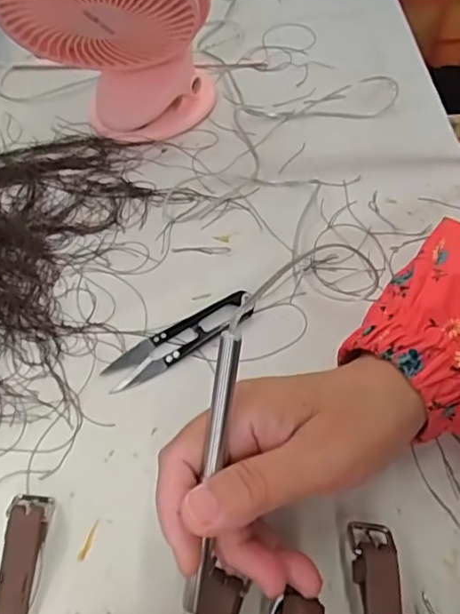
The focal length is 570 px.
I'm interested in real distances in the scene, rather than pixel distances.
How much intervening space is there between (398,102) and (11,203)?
1.065 ft

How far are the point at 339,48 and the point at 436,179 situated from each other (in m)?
0.175

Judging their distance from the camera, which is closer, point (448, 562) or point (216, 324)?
point (448, 562)

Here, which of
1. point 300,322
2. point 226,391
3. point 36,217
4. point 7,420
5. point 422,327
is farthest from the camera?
point 36,217

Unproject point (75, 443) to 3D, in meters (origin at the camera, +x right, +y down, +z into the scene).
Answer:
(-0.088, 0.077, 0.326)

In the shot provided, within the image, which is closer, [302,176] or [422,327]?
[422,327]

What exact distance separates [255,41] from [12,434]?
1.383ft

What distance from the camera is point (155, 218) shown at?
41.6 centimetres

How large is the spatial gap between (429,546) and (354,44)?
42.2cm

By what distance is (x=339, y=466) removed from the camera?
0.784 ft

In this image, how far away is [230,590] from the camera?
267 millimetres

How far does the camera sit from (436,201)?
42.2 cm

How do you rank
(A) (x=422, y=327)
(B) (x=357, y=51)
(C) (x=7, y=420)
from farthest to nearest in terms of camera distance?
(B) (x=357, y=51) → (C) (x=7, y=420) → (A) (x=422, y=327)

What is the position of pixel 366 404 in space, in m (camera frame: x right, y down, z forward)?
(0.060, 0.043, 0.257)

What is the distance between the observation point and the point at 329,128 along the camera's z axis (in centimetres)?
46.2

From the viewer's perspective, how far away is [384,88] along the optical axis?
0.478 m

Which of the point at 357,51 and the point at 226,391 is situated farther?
the point at 357,51

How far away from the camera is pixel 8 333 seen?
1.185 ft

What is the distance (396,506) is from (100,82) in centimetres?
36.8

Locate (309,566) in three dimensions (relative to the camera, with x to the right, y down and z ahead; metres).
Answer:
(0.034, 0.112, 0.259)

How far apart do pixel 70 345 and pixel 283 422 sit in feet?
0.532

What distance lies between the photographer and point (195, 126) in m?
0.465

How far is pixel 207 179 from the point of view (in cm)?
42.9
